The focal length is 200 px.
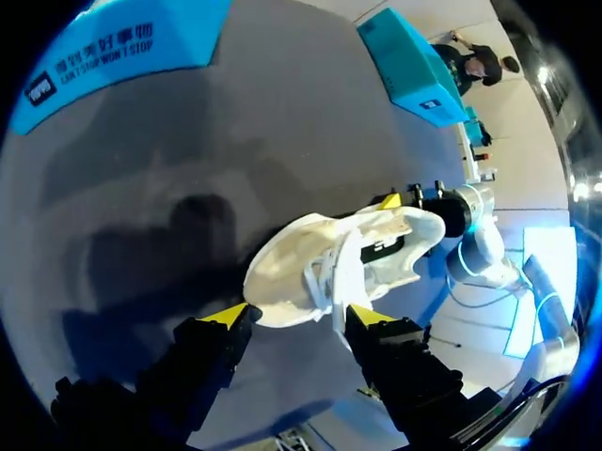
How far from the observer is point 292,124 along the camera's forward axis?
24.6 cm

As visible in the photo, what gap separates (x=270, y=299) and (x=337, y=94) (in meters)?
0.34

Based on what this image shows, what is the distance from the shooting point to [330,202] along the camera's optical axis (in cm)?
27.9

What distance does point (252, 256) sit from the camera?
0.23m

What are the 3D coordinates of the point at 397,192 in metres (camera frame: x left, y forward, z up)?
(-0.199, 0.365, 0.077)

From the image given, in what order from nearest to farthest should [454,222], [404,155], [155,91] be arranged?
[155,91]
[454,222]
[404,155]

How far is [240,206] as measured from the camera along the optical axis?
0.22 metres

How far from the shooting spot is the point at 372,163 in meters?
0.33

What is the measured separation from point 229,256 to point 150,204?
0.11 meters

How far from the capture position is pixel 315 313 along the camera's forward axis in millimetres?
179

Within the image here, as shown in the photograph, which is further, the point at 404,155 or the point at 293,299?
the point at 404,155

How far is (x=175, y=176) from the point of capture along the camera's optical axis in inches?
7.01

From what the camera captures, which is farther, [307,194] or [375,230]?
[307,194]

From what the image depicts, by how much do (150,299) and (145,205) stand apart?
10.3 cm

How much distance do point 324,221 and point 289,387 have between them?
272 mm

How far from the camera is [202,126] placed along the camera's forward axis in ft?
0.62

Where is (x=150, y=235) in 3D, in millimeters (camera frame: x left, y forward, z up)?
(157, 166, -6)

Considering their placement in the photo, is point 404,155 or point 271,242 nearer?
point 271,242

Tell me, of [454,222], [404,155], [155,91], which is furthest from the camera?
[404,155]

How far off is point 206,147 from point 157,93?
0.11 m

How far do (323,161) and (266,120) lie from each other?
0.322ft

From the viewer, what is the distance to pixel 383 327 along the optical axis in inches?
3.25

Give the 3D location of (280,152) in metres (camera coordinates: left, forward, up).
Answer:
(0.024, 0.239, 0.098)
